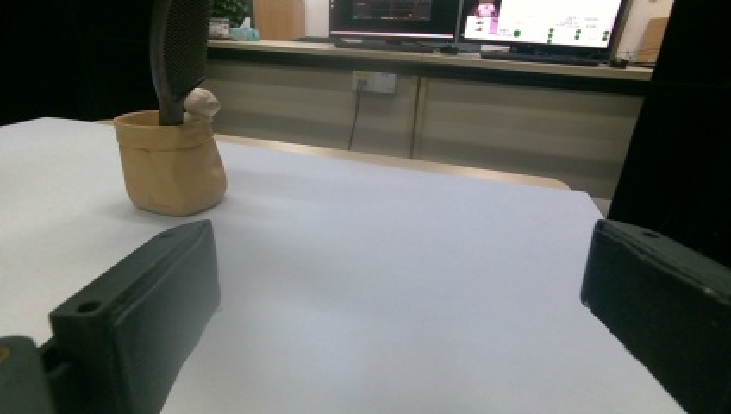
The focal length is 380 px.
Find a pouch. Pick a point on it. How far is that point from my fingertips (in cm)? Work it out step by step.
Where the fingertips would meet: at (394, 228), depth: about 11.2 cm
Pouch: at (168, 154), depth: about 29.9 cm
Forward = object depth - fingertip depth = 29.9 - 11.2 = 18.7 cm
Right of the fingertips: about -16.7 cm
Down from the fingertips: about -4.8 cm
Total distance = sqrt(forward^2 + right^2 + down^2) = sqrt(18.7^2 + (-16.7)^2 + (-4.8)^2) = 25.5 cm
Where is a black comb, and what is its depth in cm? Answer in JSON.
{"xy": [176, 62], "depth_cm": 25.5}
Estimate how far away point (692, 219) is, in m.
1.032
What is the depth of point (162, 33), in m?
0.227
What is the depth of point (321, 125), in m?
1.650
